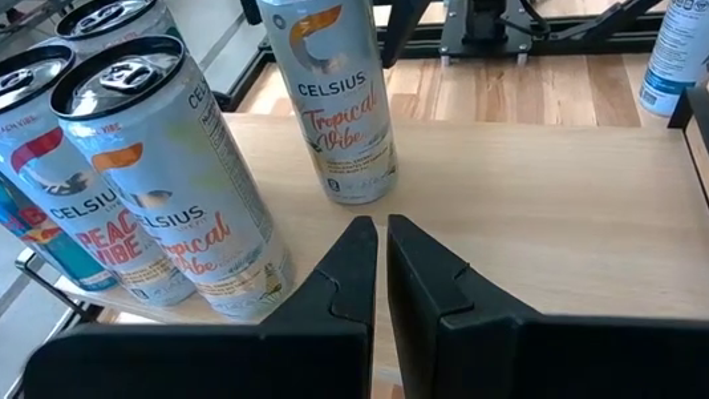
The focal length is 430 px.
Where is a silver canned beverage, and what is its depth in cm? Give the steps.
Pixel: (124, 15)
Endpoints: (56, 32), (169, 11)
Apparent size = sqrt((169 - 56)^2 + (32 - 11)^2) = 115 px
Physical size: about 5.7 cm
Distance from the camera = focal length * physical size / apparent size = 430 * 5.7 / 115 = 21.3 cm
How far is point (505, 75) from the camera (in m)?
0.597
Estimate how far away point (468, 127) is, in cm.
32.8
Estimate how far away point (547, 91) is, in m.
0.555
